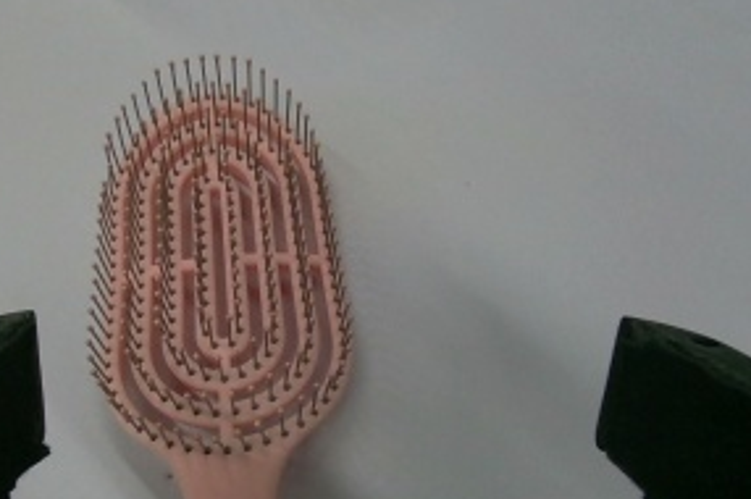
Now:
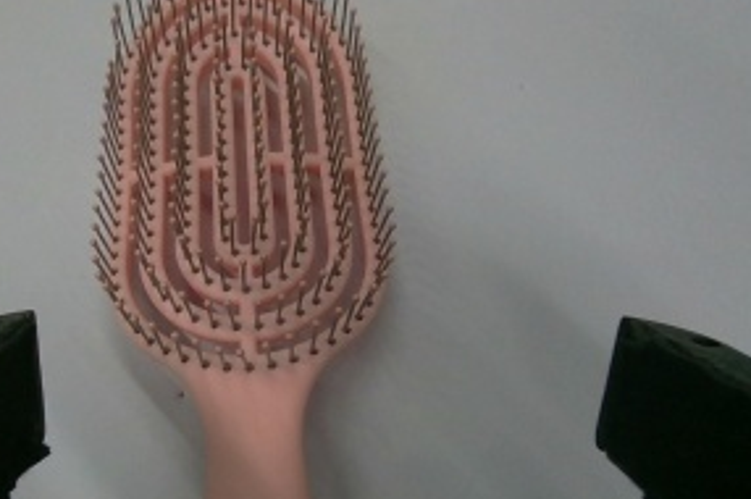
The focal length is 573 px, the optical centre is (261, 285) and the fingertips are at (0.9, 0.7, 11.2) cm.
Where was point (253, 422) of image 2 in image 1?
[231, 498]
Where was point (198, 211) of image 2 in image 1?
[181, 308]
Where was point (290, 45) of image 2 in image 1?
[260, 159]
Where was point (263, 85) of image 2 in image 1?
[238, 194]
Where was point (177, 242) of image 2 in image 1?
[163, 341]
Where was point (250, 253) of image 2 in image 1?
[228, 345]
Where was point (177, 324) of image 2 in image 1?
[163, 412]
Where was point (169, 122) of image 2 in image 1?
[155, 231]
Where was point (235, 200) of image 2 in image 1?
[213, 298]
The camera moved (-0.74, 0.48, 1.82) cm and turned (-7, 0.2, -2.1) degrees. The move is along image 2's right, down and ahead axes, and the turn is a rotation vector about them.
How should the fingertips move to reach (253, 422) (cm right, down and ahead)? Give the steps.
Same point in image 1: (231, 498)
Lens distortion: small
Corrected for the turn = (231, 498) rotated by (7, -0.2, 2.1) degrees = (224, 420)
Shift in x = 224 − 253 = -29 px
Pixels from centre = 224 − 261 = -37 px
Depth = (focal length × move right − pixels from centre × move ahead) ÷ shift = (573 × (-0.74) − (-37) × 1.82) ÷ (-29) = (-424.02 − (-67.34)) ÷ (-29) = -356.68 ÷ (-29) = 12.3 cm
Right of the camera = (x − centre x) × depth ÷ focal length = (253 − 261) × 12.3 ÷ 573 = -0.2 cm
Down from the camera = (y − centre y) × depth ÷ focal length = (422 − 285) × 12.3 ÷ 573 = 2.9 cm
Offset = (right, down, depth) − fingertips = (-0.2, 2.9, 12.3) − (0.9, 0.7, 11.2) = (-1.1, 2.2, 1.1) cm
Would closing now pinch that exact spot? no
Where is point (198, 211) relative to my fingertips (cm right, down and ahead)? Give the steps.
Same point in image 1: (181, 308)
Lens distortion: small
Corrected for the turn = (181, 308) rotated by (7, -0.2, 2.1) degrees = (179, 235)
Shift in y = 235 − 211 = 24 px
Pixels from centre = 235 − 285 = -50 px
Depth = (focal length × move down − pixels from centre × move ahead) ÷ shift = (573 × 0.48 − (-50) × 1.82) ÷ 24 = (275.04 − (-91)) ÷ 24 = 366.04 ÷ 24 = 15.3 cm
Right of the camera = (x − centre x) × depth ÷ focal length = (198 − 261) × 15.3 ÷ 573 = -1.7 cm
Down from the camera = (y − centre y) × depth ÷ focal length = (211 − 285) × 15.3 ÷ 573 = -2.0 cm
Offset = (right, down, depth) − fingertips = (-1.7, -2.0, 15.3) − (0.9, 0.7, 11.2) = (-2.6, -2.7, 4.1) cm
Would closing now pinch that exact spot? no
